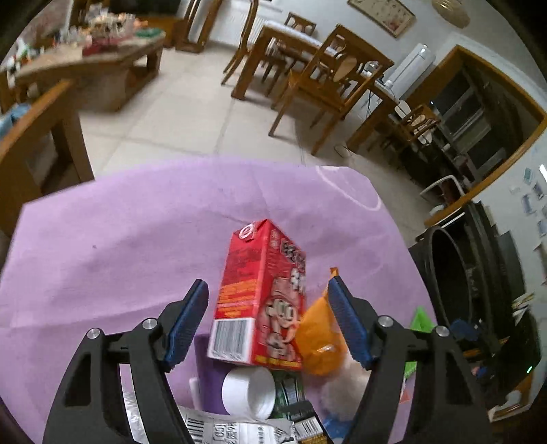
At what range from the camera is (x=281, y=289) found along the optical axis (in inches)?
4.43

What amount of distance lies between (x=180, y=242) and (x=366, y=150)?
2.529 m

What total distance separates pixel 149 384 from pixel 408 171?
3.416 metres

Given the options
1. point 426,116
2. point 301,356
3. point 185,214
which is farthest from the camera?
point 426,116

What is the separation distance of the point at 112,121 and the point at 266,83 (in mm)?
1738

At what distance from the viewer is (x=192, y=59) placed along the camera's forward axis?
1737 millimetres

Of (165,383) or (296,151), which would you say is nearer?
(165,383)

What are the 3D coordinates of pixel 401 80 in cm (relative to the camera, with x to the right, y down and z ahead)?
(197.3, -219.6, 207.6)

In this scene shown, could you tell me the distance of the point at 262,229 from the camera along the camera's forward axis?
4.86 inches

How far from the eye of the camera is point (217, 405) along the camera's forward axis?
0.294 feet

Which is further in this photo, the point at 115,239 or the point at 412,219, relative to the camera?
the point at 412,219

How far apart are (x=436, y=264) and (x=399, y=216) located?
1.621 meters

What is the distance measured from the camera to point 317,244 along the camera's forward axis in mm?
186

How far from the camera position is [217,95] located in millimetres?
1494

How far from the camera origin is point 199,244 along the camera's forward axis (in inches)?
5.43

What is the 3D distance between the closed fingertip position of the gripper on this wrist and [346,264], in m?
0.096

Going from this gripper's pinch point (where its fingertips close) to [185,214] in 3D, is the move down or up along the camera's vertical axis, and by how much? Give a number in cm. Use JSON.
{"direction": "up", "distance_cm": 4.4}

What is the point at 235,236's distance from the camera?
0.136 metres

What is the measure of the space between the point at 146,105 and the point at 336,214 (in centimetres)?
155.9

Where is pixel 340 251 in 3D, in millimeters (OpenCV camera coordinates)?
(69, 22, 194)

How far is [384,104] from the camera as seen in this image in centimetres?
146.6

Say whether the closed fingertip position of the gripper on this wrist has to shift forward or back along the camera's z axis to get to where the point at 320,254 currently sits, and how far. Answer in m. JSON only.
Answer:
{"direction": "forward", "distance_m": 0.052}

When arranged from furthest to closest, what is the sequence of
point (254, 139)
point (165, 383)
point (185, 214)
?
point (254, 139), point (185, 214), point (165, 383)

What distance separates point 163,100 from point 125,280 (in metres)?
1.620

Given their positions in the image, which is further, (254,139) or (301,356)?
(254,139)

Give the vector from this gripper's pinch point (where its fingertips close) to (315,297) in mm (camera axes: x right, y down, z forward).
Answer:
(37, 21, 30)

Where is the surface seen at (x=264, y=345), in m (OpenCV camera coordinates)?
(-0.002, 0.055, 0.089)
